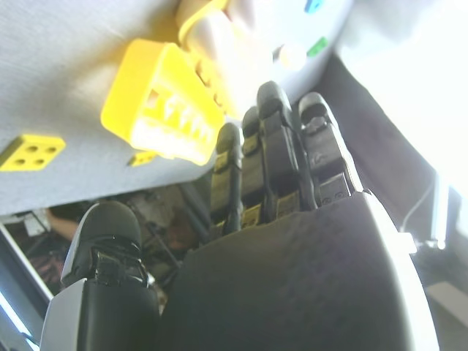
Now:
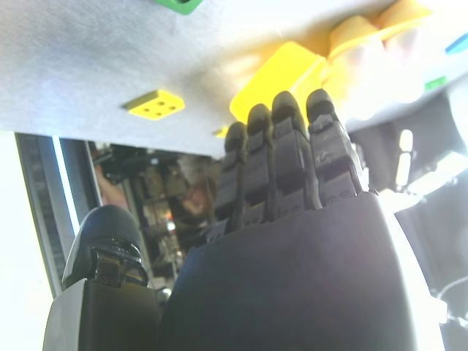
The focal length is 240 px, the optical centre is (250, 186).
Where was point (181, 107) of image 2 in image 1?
[62, 145]
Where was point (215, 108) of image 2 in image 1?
[107, 135]
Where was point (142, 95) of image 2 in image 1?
[6, 146]
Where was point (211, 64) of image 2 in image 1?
[64, 88]
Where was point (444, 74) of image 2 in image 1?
[321, 35]
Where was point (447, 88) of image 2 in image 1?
[334, 47]
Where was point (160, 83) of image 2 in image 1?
[18, 127]
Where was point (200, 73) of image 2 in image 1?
[58, 102]
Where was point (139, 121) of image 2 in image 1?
[24, 176]
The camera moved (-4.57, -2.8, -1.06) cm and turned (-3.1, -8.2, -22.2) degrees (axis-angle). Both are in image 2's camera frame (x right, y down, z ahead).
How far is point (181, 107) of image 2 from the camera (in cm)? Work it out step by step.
Same point in image 1: (62, 145)
Lens distortion: small
Corrected for the turn = (62, 145) rotated by (3.1, 8.2, 22.2) degrees = (137, 79)
Shift in x = 137 - 181 = -44 px
Pixels from centre = 137 - 250 = -113 px
Depth = (focal length * move right - pixels from centre * move ahead) / shift = (240 * (-4.57) - (-113) * (-1.06)) / (-44) = (-1096.8 - 119.78) / (-44) = -1216.58 / (-44) = 27.6 cm
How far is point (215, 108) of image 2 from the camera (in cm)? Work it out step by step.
Same point in image 1: (107, 135)
Lens distortion: small
Corrected for the turn = (107, 135) rotated by (3.1, 8.2, 22.2) degrees = (177, 83)
Shift in x = 177 - 215 = -38 px
Pixels from centre = 177 - 250 = -73 px
Depth = (focal length * move right - pixels from centre * move ahead) / shift = (240 * (-4.57) - (-73) * (-1.06)) / (-38) = (-1096.8 - 77.38) / (-38) = -1174.18 / (-38) = 30.9 cm
